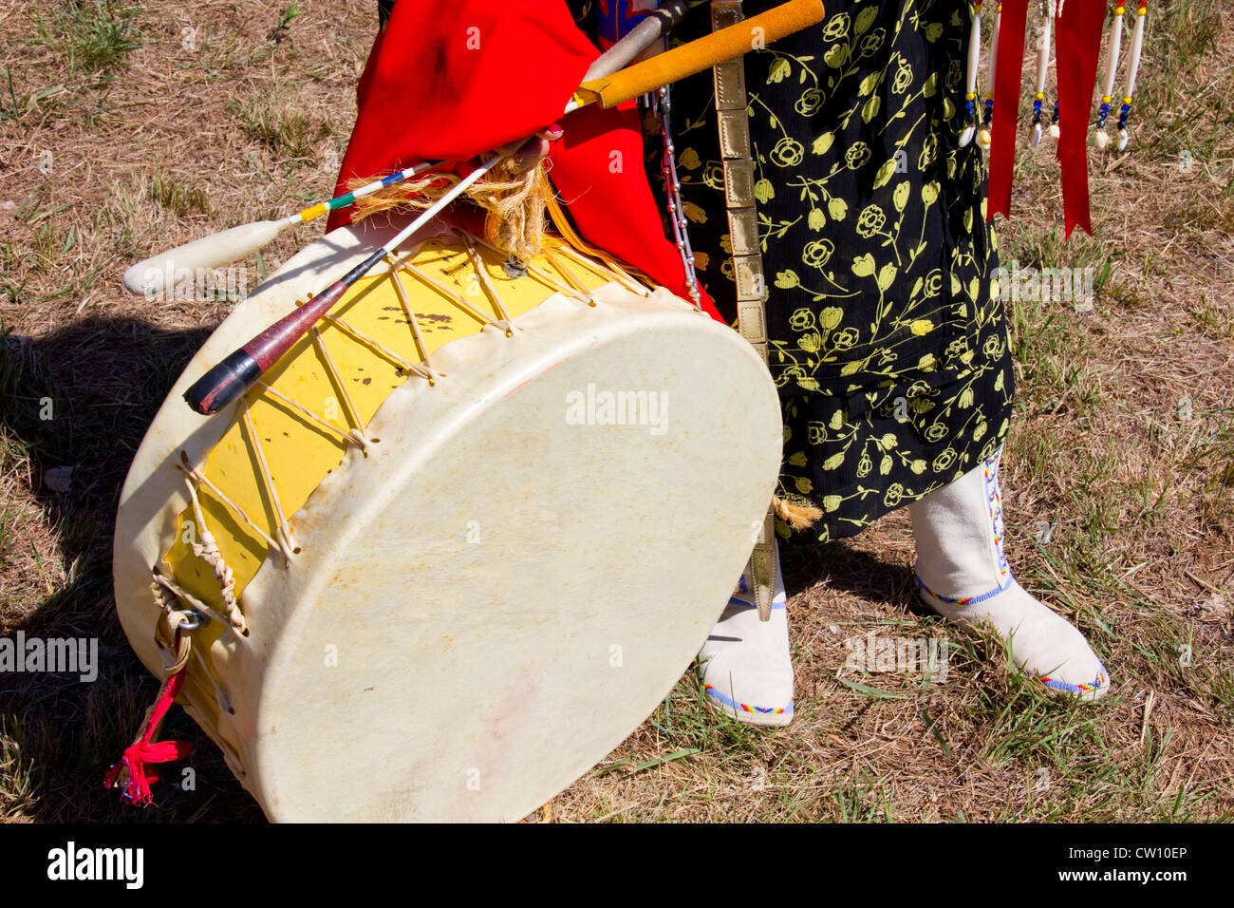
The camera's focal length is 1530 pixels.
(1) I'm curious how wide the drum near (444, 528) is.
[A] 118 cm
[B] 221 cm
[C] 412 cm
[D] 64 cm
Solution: [D]
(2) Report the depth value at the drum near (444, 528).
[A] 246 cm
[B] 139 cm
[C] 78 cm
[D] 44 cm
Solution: [B]
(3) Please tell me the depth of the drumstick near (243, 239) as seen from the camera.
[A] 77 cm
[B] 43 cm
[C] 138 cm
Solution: [C]
